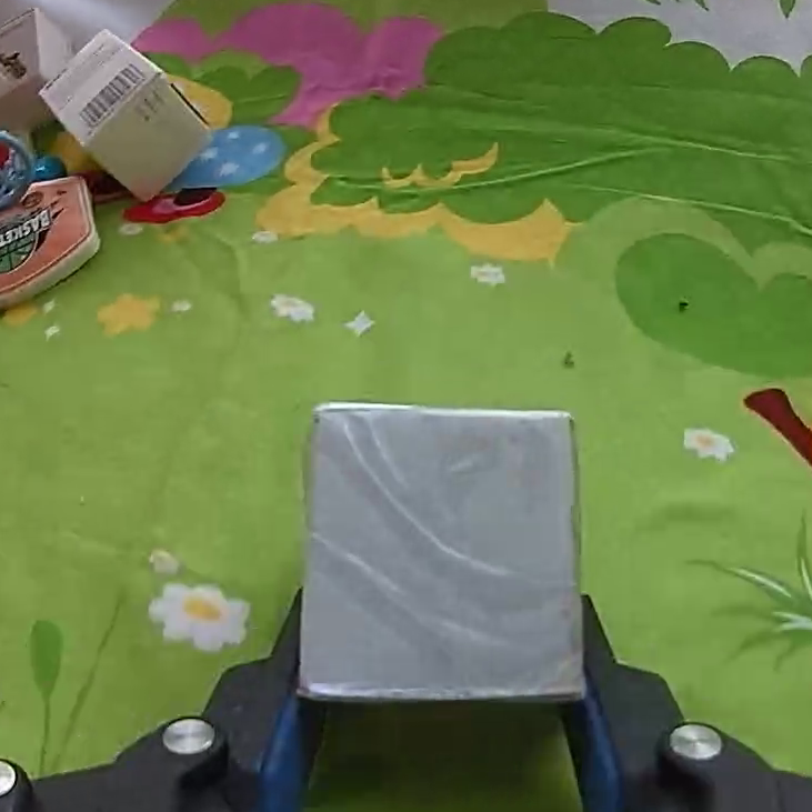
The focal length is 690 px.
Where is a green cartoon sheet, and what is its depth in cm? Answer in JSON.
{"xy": [630, 144], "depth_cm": 22.1}
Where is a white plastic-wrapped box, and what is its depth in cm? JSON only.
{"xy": [438, 515], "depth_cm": 9.6}
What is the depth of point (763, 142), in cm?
21.3
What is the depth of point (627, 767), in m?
0.073
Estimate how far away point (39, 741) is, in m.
0.106
